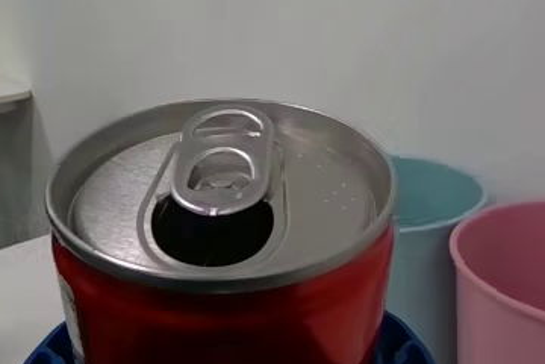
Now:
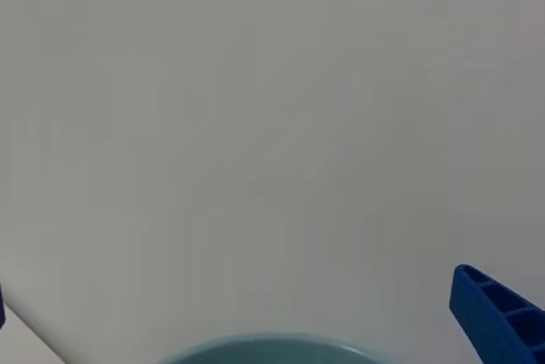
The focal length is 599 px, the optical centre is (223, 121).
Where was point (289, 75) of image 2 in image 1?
[374, 12]
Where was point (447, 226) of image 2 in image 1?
[462, 78]
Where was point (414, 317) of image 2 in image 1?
[451, 138]
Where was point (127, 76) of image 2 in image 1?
[277, 36]
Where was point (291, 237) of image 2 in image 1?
[381, 110]
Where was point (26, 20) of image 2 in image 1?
[206, 14]
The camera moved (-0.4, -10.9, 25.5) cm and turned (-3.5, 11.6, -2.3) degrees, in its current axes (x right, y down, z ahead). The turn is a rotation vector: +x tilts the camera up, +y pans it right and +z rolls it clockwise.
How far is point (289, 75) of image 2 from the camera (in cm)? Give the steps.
In image 1: (374, 12)
Lens distortion: small
Without the rotation = (374, 12) rotated by (3.5, -11.6, 2.3) degrees = (256, -19)
Parallax in y = -19 − 75 = -94 px
Pixels from centre = -19 − 121 = -140 px
Depth = (focal length × move down − pixels from centre × move ahead) ÷ parallax = (599 × (-10.9) − (-140) × 25.5) ÷ (-94) = (-6529.1 − (-3570)) ÷ (-94) = -2959.1 ÷ (-94) = 31.5 cm
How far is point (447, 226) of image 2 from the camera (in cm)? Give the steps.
In image 1: (462, 78)
Lens distortion: small
Without the rotation = (462, 78) rotated by (3.5, -11.6, 2.3) degrees = (333, 51)
Parallax in y = 51 − 226 = -175 px
Pixels from centre = 51 − 121 = -70 px
Depth = (focal length × move down − pixels from centre × move ahead) ÷ parallax = (599 × (-10.9) − (-70) × 25.5) ÷ (-175) = (-6529.1 − (-1785)) ÷ (-175) = -4744.1 ÷ (-175) = 27.1 cm
